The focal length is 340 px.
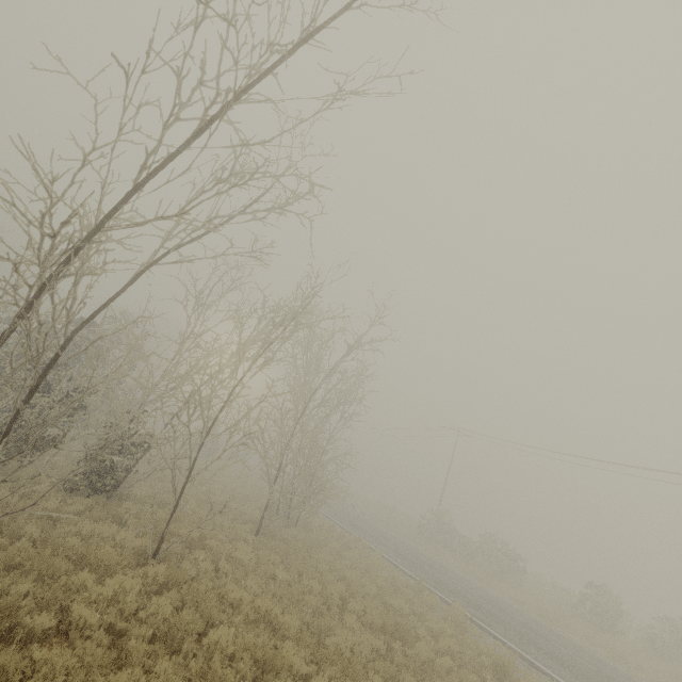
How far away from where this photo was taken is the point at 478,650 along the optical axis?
11.3 m

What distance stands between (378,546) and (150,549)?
56.6 feet

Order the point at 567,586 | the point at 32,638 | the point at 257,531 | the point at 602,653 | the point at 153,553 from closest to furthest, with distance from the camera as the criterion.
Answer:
the point at 32,638 → the point at 153,553 → the point at 257,531 → the point at 602,653 → the point at 567,586

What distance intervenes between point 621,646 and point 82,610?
25.0 m

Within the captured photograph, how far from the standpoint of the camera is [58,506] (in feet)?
33.2

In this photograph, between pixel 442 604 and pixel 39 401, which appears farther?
pixel 442 604

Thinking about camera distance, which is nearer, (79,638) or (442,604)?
(79,638)

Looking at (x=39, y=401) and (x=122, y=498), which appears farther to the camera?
(x=122, y=498)

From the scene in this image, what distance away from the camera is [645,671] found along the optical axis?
16656 millimetres

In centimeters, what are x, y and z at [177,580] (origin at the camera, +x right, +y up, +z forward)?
(-392, -574, 818)

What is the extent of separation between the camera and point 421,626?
1222 centimetres

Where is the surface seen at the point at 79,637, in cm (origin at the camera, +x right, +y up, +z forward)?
(-457, -518, 596)

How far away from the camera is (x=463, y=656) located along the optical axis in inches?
399

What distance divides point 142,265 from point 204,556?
844cm

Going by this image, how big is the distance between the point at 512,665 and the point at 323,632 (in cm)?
620

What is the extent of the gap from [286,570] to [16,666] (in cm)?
888

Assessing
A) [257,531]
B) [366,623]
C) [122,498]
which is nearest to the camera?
[366,623]

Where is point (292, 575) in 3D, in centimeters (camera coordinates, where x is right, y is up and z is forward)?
(-167, -811, 1177)

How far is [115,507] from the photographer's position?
11.1 meters

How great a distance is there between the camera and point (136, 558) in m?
9.16

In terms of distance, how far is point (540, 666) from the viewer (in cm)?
1195

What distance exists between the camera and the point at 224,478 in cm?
2536

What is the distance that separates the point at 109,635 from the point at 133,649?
828 mm
